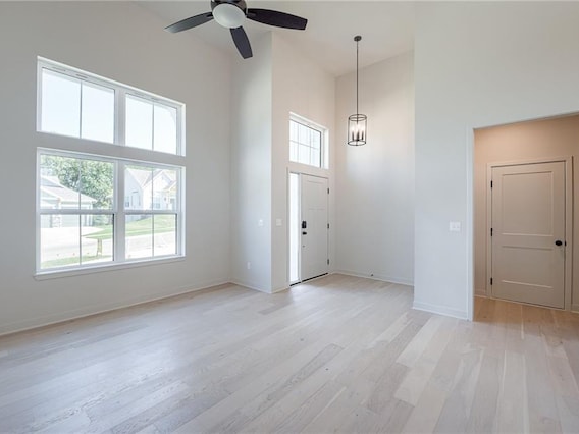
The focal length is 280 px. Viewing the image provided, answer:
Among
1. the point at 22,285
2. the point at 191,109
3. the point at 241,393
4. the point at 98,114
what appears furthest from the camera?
the point at 191,109

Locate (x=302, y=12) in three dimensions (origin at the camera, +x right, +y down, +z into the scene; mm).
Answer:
(192, -3031, 4087)

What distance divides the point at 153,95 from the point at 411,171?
14.7ft

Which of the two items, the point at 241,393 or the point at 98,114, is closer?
the point at 241,393

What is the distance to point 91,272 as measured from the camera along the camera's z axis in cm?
363

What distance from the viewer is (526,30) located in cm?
301

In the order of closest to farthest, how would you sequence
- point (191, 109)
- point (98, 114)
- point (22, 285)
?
1. point (22, 285)
2. point (98, 114)
3. point (191, 109)

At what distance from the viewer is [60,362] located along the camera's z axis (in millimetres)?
2476

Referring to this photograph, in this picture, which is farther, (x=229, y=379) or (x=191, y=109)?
(x=191, y=109)

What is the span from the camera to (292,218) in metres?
5.22

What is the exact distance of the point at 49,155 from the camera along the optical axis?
11.1 ft

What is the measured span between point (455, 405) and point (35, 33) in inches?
214

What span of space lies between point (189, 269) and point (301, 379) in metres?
3.08

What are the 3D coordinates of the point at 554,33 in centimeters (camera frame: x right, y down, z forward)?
(278, -194, 287)

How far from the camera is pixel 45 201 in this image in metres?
3.35

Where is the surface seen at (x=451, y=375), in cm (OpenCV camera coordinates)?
(131, 128, 222)

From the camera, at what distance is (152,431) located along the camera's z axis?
1686mm

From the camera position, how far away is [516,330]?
306 cm

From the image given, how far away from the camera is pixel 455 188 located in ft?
11.3

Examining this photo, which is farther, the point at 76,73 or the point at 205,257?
the point at 205,257

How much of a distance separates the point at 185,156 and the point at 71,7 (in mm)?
2175

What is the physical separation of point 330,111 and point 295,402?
213 inches

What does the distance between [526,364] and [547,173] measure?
2739mm
